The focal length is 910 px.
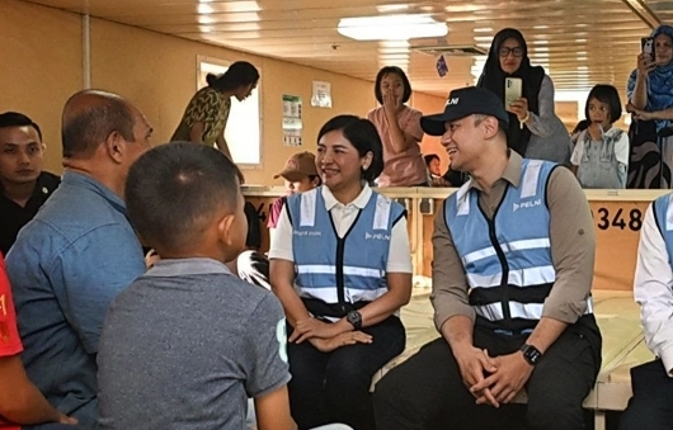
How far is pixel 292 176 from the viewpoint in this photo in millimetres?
5064

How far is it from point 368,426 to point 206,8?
4.42m

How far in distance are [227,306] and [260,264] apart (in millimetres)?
1966

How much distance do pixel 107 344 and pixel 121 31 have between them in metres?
6.11

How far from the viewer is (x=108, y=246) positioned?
1.91 meters

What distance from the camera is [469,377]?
2595 millimetres

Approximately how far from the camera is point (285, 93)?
9802mm

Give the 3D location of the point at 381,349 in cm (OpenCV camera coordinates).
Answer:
(15, 44, 297)

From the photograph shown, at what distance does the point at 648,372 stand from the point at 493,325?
48 cm

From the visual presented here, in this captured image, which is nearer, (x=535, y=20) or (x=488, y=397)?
(x=488, y=397)

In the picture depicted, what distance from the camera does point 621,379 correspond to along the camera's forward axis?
8.65 ft

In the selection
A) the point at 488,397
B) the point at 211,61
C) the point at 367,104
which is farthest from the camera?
the point at 367,104

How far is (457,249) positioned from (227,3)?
409 cm

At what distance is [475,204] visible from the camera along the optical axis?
2.82 m

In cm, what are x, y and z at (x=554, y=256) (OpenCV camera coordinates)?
(65, 12, 268)

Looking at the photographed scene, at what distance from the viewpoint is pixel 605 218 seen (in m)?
4.93

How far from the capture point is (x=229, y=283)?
62.0 inches

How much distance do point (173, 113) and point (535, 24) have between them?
127 inches

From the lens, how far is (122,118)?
2.04 m

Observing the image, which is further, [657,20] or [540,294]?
[657,20]

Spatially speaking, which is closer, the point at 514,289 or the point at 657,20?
the point at 514,289

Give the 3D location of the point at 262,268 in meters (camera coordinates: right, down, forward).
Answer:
(-0.29, 0.21, 3.49)

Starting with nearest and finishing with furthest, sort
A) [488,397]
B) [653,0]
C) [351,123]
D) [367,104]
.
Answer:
[488,397] < [351,123] < [653,0] < [367,104]
